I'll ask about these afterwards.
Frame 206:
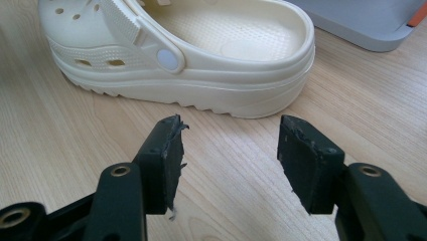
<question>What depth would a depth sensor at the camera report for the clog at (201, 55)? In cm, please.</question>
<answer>14.6 cm</answer>
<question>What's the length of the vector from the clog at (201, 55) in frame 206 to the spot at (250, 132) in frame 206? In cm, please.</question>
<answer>7.0 cm</answer>
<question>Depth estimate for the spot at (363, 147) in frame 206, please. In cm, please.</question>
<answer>15.6 cm</answer>
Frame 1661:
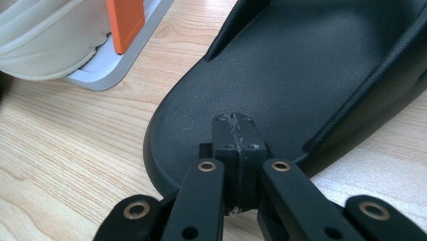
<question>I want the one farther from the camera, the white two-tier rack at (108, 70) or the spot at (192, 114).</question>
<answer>The white two-tier rack at (108, 70)</answer>
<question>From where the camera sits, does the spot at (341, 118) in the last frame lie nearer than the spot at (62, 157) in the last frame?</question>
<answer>Yes</answer>
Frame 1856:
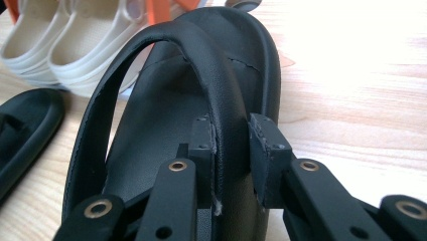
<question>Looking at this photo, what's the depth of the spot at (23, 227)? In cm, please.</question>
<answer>20.9 cm</answer>
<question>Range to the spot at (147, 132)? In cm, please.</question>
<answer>17.0 cm</answer>
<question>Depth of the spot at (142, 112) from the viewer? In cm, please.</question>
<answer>17.8 cm</answer>
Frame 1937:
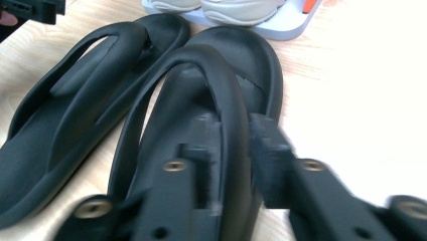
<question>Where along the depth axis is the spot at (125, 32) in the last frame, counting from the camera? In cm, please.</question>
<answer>20.9 cm</answer>
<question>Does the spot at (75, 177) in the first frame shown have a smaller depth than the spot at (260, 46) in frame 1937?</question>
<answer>Yes</answer>
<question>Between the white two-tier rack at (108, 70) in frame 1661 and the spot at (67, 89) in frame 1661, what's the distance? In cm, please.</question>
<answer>5.2 cm</answer>
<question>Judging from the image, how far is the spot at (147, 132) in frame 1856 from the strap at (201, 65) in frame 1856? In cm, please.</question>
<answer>9.3 cm</answer>
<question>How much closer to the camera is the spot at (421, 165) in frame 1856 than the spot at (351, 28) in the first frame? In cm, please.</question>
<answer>4.6 cm</answer>
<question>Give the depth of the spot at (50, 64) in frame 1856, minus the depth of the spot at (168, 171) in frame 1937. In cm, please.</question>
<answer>14.9 cm</answer>
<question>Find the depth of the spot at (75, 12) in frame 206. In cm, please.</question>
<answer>18.2 cm</answer>
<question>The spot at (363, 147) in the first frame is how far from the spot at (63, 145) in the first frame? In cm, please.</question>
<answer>24.1 cm</answer>
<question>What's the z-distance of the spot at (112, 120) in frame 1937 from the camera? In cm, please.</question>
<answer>21.7 cm</answer>
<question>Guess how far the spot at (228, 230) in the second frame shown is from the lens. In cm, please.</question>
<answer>11.5 cm</answer>
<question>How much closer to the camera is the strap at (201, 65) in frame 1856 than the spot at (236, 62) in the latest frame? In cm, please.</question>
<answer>11.5 cm</answer>
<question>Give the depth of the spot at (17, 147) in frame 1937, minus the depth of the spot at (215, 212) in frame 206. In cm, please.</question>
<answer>7.5 cm</answer>
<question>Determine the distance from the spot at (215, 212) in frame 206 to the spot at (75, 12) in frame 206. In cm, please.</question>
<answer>19.6 cm</answer>
